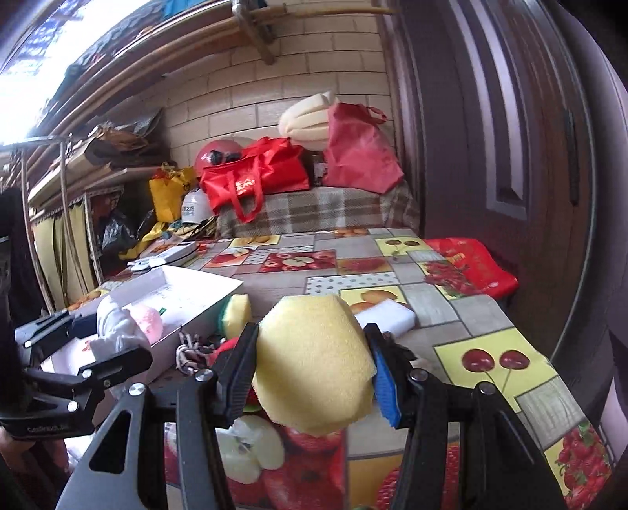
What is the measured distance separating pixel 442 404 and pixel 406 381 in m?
0.018

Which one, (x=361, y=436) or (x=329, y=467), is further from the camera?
(x=361, y=436)

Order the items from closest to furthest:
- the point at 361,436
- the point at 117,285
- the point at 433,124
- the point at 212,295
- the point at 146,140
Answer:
1. the point at 361,436
2. the point at 212,295
3. the point at 117,285
4. the point at 433,124
5. the point at 146,140

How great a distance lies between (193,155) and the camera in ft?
3.611

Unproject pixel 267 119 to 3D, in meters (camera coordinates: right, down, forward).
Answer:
(-0.211, -0.718, 1.015)

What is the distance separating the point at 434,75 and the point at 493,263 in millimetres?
668

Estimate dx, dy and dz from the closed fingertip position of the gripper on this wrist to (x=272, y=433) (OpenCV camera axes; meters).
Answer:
(-0.033, 0.099, 0.031)

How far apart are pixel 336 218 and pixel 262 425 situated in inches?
28.10

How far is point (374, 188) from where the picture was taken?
722 mm

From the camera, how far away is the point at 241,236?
89.0cm

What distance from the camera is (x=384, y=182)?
70.5 centimetres

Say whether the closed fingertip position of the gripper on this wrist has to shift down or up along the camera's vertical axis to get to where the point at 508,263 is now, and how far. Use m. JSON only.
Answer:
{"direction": "up", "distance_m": 0.044}

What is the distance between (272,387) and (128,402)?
0.061m

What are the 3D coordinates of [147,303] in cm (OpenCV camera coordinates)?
(-30.7, 7.0, 37.7)

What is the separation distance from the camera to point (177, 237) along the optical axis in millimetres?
938

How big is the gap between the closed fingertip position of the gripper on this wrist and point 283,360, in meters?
0.035

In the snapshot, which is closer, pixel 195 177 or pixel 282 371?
pixel 282 371

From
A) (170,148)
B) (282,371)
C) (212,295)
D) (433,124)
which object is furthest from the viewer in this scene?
(170,148)

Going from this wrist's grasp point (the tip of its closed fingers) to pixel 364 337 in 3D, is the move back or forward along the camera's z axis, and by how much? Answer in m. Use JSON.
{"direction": "back", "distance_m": 0.028}

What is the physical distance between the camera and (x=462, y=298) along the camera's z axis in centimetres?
30.1

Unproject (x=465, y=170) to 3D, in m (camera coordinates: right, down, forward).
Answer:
(0.539, -0.333, 0.671)

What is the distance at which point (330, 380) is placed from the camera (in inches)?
3.55

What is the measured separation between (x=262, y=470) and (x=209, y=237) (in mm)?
954

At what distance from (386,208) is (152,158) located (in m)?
1.121

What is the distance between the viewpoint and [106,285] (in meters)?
0.463

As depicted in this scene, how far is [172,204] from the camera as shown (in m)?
0.958
